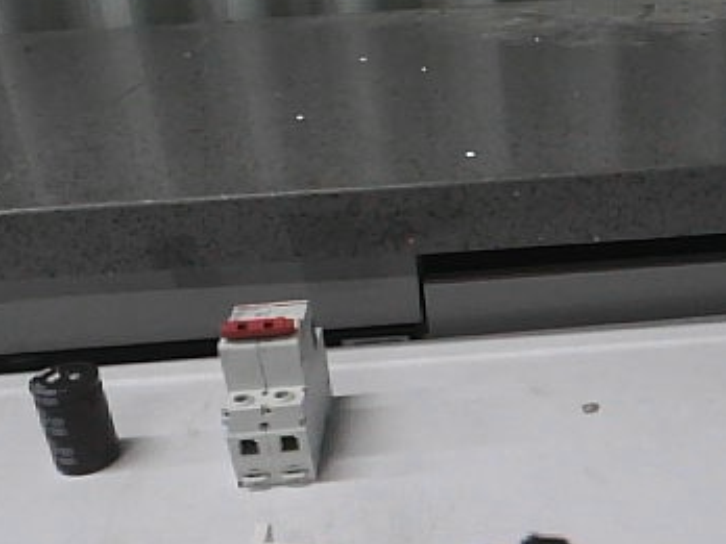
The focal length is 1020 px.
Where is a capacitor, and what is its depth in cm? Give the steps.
Position in the image: (69, 392)
Edges: (58, 365), (93, 470)
Span in pixels = √((93 - 58)² + (470 - 365)²) = 111 px
Actual span ≈ 5.2 cm
Depth = focal length · actual span / span in pixels = 1020 · 5.2 / 111 = 47.8 cm
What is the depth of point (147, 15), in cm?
105.1
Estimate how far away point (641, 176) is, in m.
0.542
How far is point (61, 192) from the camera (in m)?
0.555
